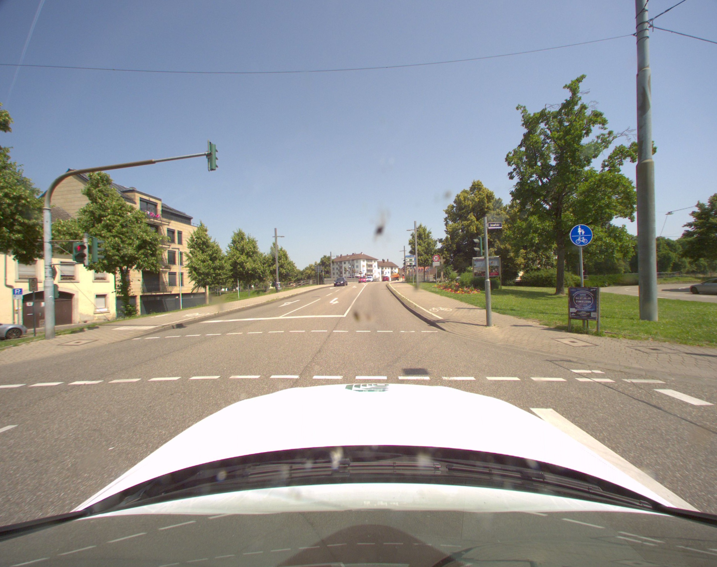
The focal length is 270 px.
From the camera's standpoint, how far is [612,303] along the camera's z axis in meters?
14.9

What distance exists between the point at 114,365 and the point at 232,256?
82.8 ft

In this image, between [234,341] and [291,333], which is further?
[291,333]

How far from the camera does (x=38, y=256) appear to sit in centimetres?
1305

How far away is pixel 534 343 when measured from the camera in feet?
21.8

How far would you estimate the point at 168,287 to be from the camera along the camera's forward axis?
3265cm

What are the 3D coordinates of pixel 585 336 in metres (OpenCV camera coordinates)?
(5.86, 1.42, 7.09)

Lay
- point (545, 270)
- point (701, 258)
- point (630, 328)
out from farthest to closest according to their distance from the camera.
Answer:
point (701, 258) > point (545, 270) > point (630, 328)

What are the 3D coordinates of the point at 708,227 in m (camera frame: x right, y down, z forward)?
(55.08, -8.63, 42.80)

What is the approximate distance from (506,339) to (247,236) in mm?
31029

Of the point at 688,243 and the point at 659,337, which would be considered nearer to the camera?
the point at 659,337

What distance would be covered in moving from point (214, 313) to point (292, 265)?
2616cm

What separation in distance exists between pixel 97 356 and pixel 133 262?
43.5ft

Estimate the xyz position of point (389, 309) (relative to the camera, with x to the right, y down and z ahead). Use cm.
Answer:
(137, 147, 1435)

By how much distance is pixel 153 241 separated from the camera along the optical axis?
1746 cm

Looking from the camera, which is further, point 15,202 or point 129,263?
point 129,263

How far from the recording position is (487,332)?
7954mm

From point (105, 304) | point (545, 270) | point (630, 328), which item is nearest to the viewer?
point (630, 328)

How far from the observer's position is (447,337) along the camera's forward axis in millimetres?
7530

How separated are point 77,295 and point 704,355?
3650cm

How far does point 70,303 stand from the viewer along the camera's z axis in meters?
23.1

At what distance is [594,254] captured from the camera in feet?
74.7

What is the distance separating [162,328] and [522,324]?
42.9 ft
